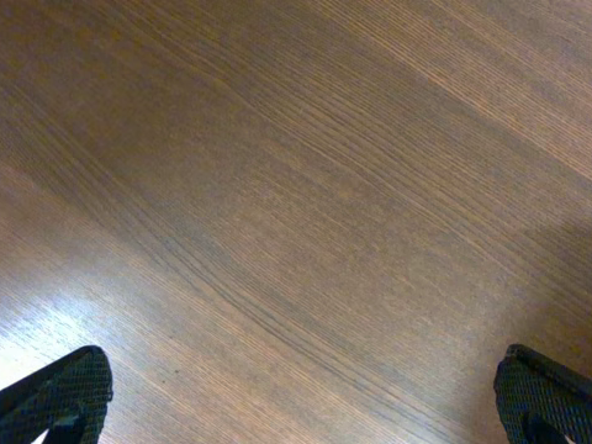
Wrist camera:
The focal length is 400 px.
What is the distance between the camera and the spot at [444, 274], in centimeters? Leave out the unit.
34.8
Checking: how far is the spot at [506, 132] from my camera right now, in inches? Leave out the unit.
13.4
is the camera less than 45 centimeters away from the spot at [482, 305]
yes
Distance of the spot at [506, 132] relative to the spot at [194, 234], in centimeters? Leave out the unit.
29.5
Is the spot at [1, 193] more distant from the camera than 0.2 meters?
yes
